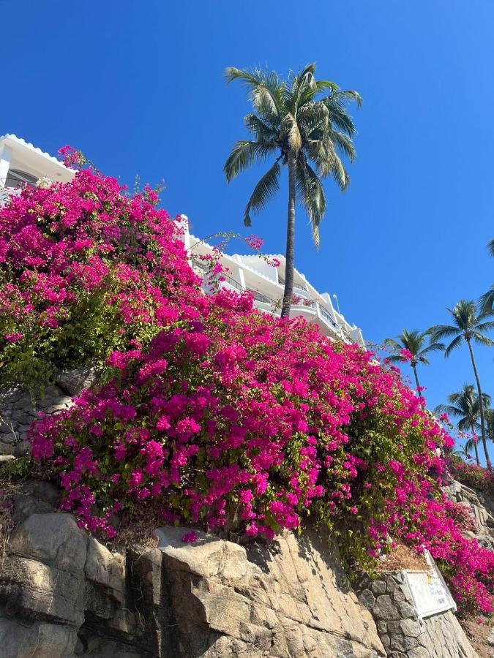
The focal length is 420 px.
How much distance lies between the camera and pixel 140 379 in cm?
608

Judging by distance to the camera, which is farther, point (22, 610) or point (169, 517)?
point (169, 517)

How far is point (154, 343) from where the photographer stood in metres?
6.48

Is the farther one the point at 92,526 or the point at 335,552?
the point at 335,552

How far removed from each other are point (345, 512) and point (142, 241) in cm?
749

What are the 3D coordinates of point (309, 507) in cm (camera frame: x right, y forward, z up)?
(108, 720, -306)

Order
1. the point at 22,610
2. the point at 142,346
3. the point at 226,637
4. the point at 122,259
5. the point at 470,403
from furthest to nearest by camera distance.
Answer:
the point at 470,403 → the point at 122,259 → the point at 142,346 → the point at 226,637 → the point at 22,610

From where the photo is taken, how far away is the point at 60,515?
177 inches

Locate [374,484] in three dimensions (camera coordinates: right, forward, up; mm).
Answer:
(2321, 7652, -2835)

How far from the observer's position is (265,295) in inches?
1305

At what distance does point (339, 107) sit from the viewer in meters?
17.0

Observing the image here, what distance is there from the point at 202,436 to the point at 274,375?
1.71 metres

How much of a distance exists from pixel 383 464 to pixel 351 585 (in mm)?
2171

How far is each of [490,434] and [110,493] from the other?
4304 cm

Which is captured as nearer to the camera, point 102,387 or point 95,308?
point 102,387

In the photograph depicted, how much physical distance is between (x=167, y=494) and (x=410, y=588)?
5.12m

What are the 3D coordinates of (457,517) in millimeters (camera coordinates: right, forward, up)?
(7245, 14430, -6477)

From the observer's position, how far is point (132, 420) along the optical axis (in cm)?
561

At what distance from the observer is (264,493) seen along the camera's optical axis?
5.89 m

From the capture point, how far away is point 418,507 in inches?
324

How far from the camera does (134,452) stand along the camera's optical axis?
216 inches

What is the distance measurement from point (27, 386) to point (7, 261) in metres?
3.01

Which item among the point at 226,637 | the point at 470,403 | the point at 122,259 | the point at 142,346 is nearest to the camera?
the point at 226,637
